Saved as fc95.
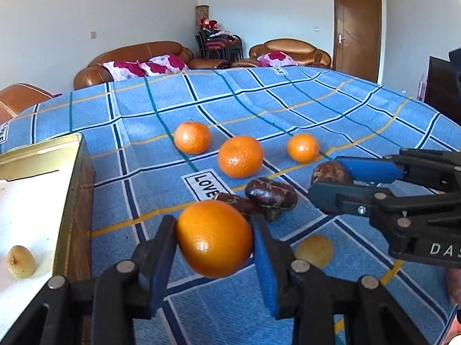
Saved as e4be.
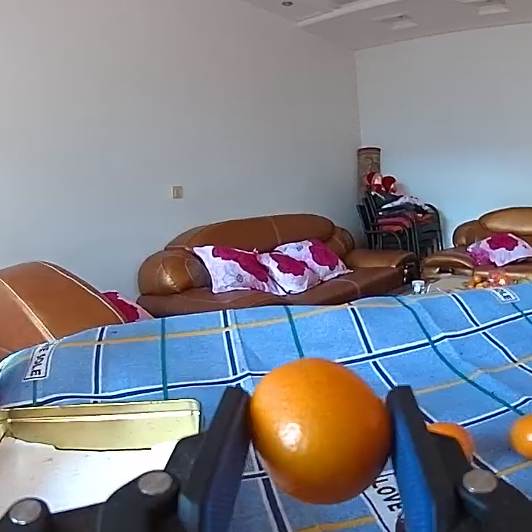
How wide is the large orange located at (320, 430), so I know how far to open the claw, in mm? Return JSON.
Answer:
{"value_mm": 33}
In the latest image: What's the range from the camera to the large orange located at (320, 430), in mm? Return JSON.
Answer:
{"value_mm": 97}
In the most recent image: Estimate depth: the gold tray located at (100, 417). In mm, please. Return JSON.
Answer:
{"value_mm": 321}
